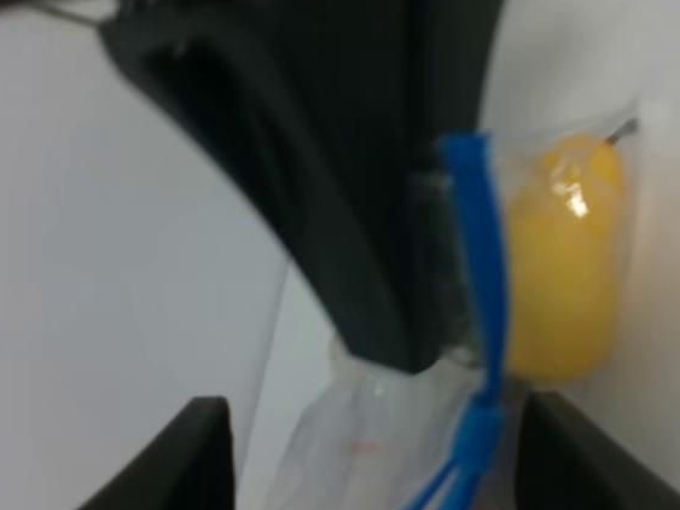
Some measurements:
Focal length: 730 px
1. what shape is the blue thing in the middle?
It's a long, thin strip that is pinched at a narrow band and splits into two tails below it.
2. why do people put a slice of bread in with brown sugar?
To keep it soft
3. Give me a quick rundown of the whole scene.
A close-up, blurry view of a clear plastic bag with a yellow item in it, against pale surfaces. A blue strip runs down in front of the bag, a big black part reaches in from the top, and two dark gripper fingers show at the bottom.
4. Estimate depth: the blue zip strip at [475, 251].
112 millimetres
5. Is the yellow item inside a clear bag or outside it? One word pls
Inside
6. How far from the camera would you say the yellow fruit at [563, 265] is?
206 millimetres
